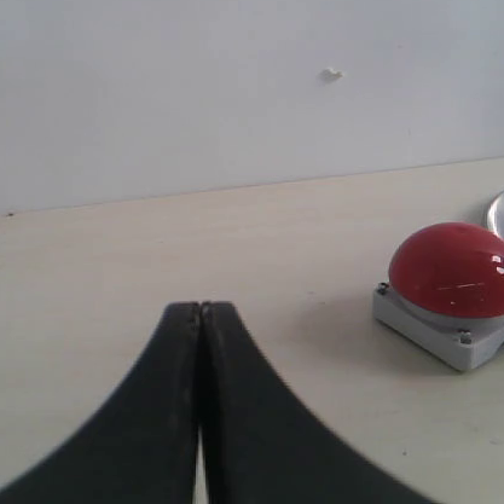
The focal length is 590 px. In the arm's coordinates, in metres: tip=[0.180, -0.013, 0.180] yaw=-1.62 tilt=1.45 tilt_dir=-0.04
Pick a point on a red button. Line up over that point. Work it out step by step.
Red button: at (456, 274)
Where the gripper would land: below the picture
Error right in the picture ≈ 0.154 m
Error up in the picture ≈ 0.237 m
Picture right, in the arm's axes = (cos(yaw), sin(yaw)) = (cos(-1.62), sin(-1.62)) = (-0.049, -0.999)
Picture up, in the arm's axes = (-sin(yaw), cos(yaw)) = (0.999, -0.049)
Move = error right · picture right + error up · picture up = 0.154 · (-0.049, -0.999) + 0.237 · (0.999, -0.049) = (0.229, -0.165) m
New position = tip + move = (0.180, -0.013) + (0.229, -0.165) = (0.409, -0.178) m
Distance to move = √(0.229² + (-0.165)²) = 0.282 m
Lined up before moving (within 0.02 m)? 0.282 ≥ 0.02, so no
